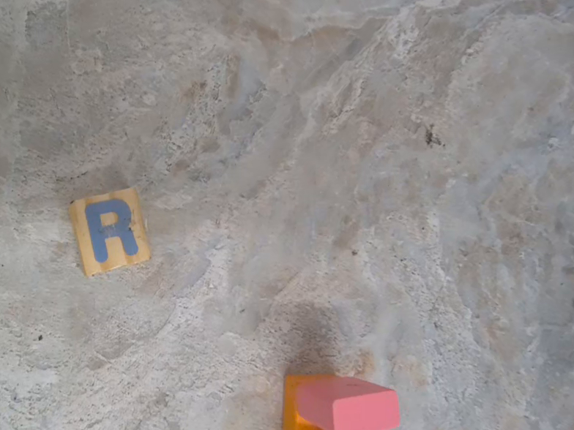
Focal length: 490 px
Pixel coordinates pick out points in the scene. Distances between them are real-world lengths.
Going straight from the point at column 176, row 201 to the point at column 500, row 278 covers 18.4 cm.
The straight-line distance between the point at column 323, row 360 and the point at column 188, row 173 is 10.9 cm.
From the camera's viewpoint, the farther of the point at column 500, row 278 and the point at column 188, row 173 is the point at column 500, row 278.
